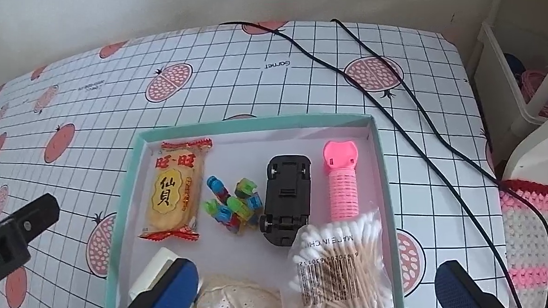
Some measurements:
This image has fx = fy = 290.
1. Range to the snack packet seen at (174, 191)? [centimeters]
22.0 cm
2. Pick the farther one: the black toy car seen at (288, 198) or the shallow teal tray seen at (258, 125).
the shallow teal tray
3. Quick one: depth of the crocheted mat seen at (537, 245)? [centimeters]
21.6 cm
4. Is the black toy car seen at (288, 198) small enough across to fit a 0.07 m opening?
yes
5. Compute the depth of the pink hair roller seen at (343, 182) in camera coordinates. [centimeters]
21.9 cm
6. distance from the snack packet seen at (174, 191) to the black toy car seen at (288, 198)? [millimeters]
97 mm
